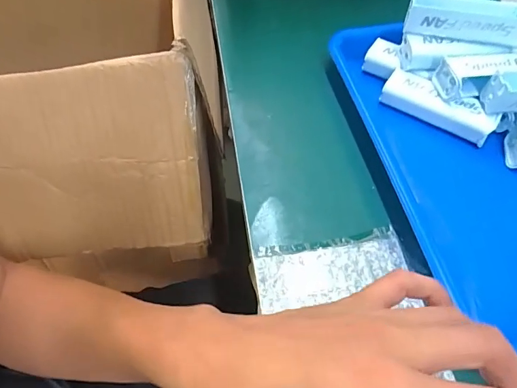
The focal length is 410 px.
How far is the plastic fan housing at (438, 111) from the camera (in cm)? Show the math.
Endpoints: (385, 81), (494, 130)
True span ≈ 11.2 cm
Apparent span = sqrt((494 - 385)^2 + (130 - 81)^2) = 120 px
Depth = focal length * true span / apparent span = 410 * 11.2 / 120 = 38.3 cm
